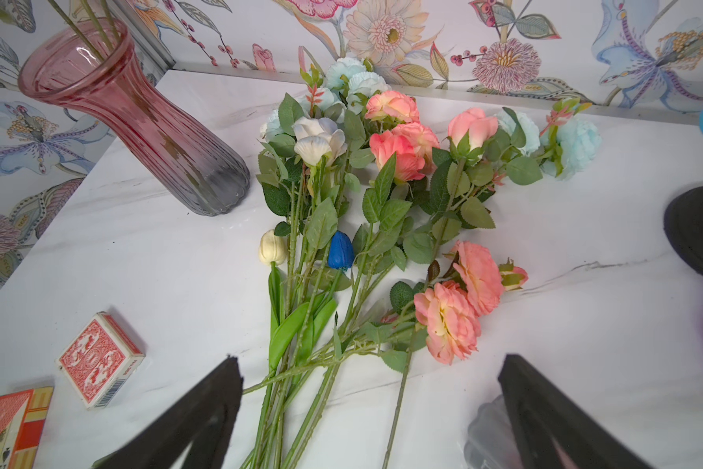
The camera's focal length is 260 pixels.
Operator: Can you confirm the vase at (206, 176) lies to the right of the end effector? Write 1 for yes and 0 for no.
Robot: 0
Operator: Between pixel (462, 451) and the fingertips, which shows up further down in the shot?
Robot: pixel (462, 451)
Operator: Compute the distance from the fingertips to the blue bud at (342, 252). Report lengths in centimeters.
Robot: 23.0
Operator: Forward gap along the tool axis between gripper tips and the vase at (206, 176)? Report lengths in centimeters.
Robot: 27.9
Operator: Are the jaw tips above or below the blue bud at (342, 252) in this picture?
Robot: below
